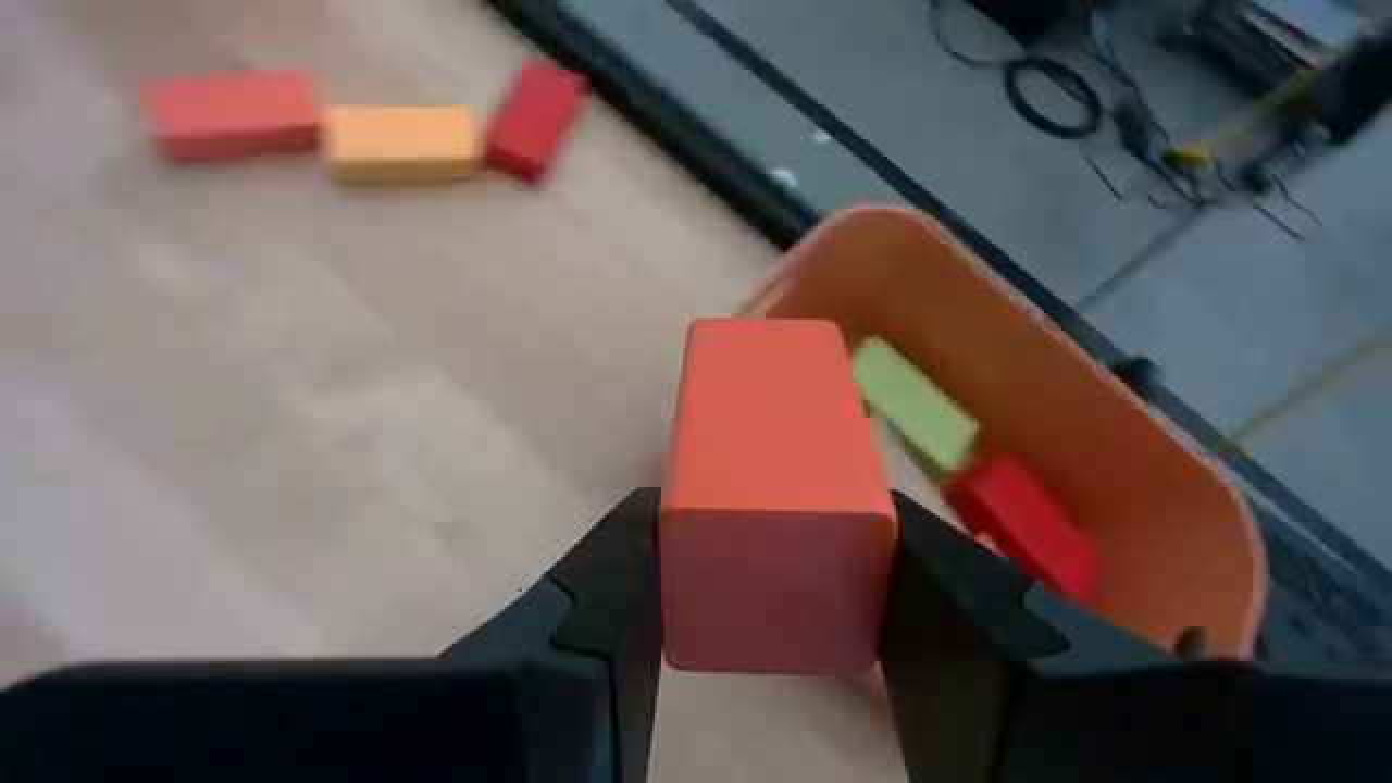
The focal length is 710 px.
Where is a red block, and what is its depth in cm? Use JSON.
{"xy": [771, 490], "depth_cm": 8.9}
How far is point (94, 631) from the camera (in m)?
0.214
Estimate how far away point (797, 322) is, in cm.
13.5
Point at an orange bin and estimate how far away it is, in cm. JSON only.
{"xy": [1088, 436], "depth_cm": 29.8}
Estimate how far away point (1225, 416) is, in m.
1.619
